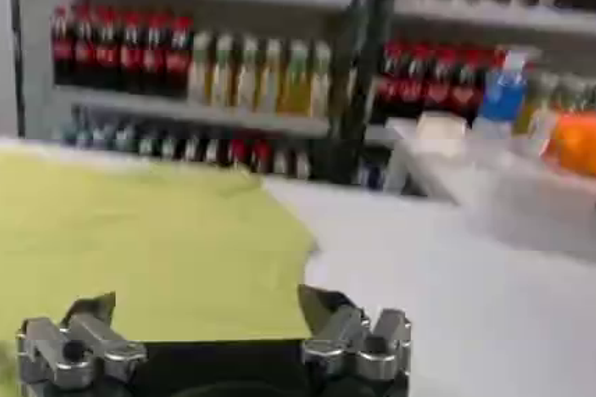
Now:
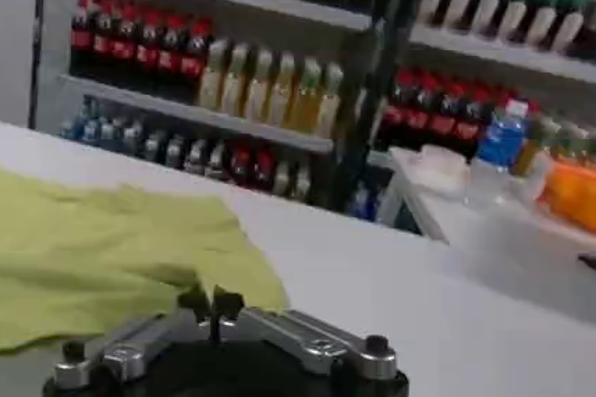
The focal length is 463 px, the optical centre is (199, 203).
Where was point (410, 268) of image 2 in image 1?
[427, 234]
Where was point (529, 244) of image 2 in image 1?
[544, 199]
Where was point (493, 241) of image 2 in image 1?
[507, 200]
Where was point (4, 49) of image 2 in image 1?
out of view
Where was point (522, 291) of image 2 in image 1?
[546, 245]
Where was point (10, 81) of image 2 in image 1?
out of view
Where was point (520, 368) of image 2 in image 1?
[558, 322]
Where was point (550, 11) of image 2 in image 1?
out of view
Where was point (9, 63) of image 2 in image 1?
out of view
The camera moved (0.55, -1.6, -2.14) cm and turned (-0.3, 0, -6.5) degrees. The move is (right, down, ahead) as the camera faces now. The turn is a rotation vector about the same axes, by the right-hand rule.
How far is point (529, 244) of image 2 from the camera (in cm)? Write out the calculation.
Match in image 1: (544, 199)
Lens distortion: small
Corrected for the turn = (544, 199) rotated by (0.3, 0, 6.5) degrees = (542, 236)
Parallax in x = 542 - 529 = 13 px
Pixels from centre = 542 - 199 = 343 px
Depth = (focal length * move right - pixels from centre * move ahead) / parallax = (463 * 0.55 - 343 * (-2.14)) / 13 = (254.65 - (-734.02)) / 13 = 988.67 / 13 = 76.1 cm
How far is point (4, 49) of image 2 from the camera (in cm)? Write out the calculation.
Match in image 1: out of view, so can't triangulate
Estimated depth: about 203.6 cm
